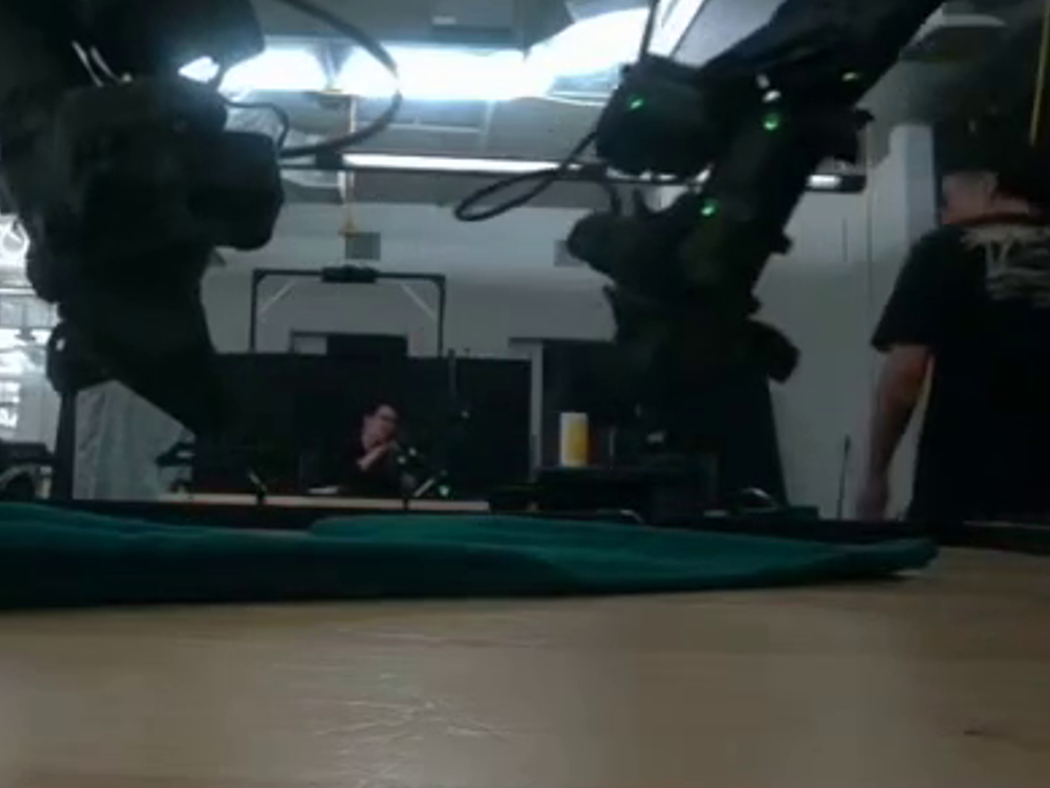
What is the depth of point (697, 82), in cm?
55.4
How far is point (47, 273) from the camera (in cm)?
36.5
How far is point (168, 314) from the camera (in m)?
0.348
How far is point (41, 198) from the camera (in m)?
0.347
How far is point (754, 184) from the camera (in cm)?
51.2
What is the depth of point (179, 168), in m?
0.364
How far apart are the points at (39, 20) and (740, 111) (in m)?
0.389
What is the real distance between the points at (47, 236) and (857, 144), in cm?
43.5
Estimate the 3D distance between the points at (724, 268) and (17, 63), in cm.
38.0
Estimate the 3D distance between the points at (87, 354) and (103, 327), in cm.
3.1
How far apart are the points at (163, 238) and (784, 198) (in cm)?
36.2
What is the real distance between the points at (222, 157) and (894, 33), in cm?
40.2
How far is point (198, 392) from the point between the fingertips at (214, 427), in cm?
1.6
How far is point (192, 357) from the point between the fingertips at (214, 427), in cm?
2.9
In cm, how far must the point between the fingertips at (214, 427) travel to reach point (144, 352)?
4.0
